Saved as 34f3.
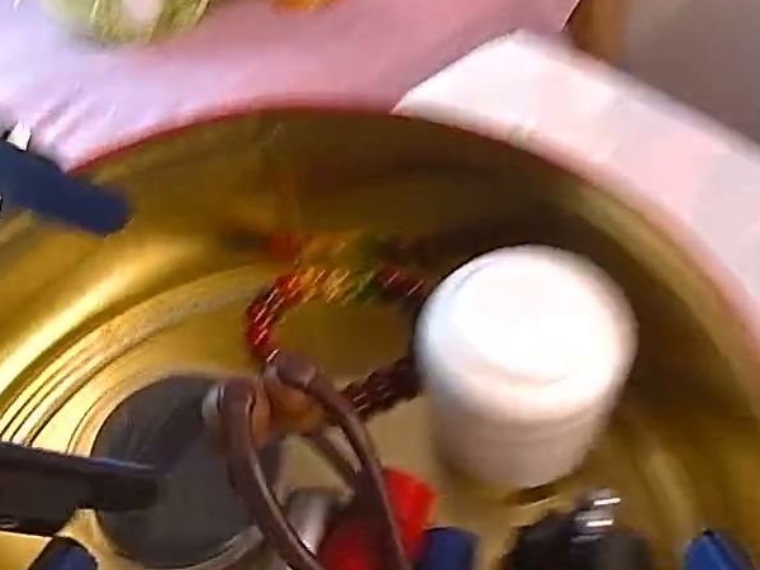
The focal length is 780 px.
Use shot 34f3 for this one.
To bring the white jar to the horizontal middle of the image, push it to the left.
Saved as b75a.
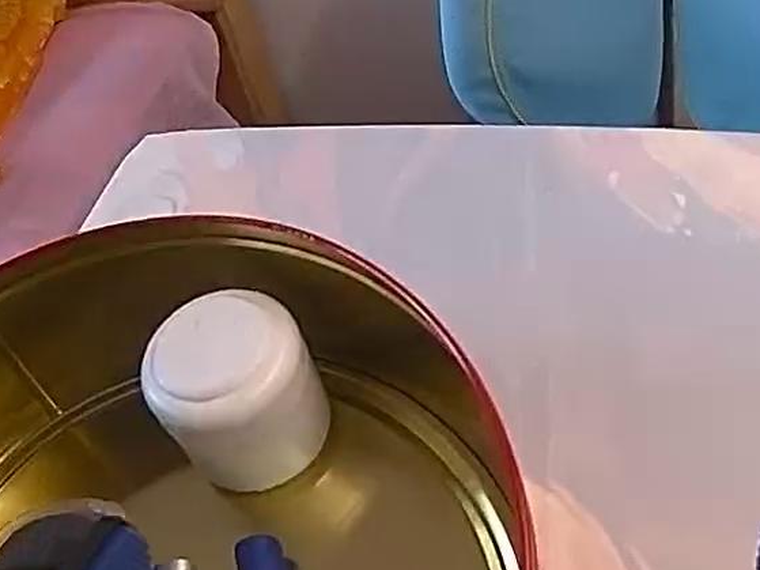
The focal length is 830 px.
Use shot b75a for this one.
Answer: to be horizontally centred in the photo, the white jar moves right.
